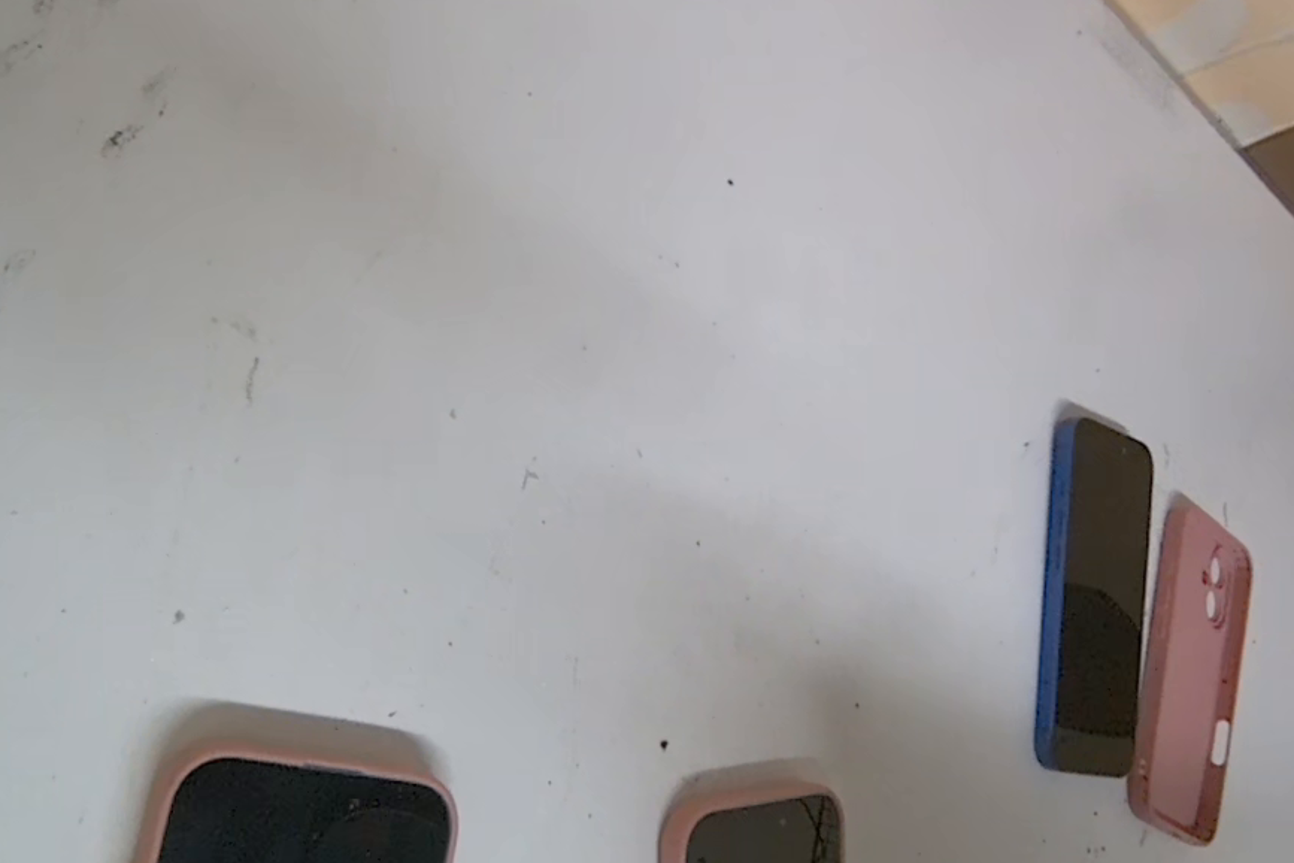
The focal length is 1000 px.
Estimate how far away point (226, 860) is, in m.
0.223
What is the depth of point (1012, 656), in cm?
42.4
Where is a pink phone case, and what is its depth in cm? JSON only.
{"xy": [1202, 557], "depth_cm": 52.1}
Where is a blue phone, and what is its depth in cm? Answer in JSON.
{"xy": [1103, 477], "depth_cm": 45.4}
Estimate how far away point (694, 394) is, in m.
0.324
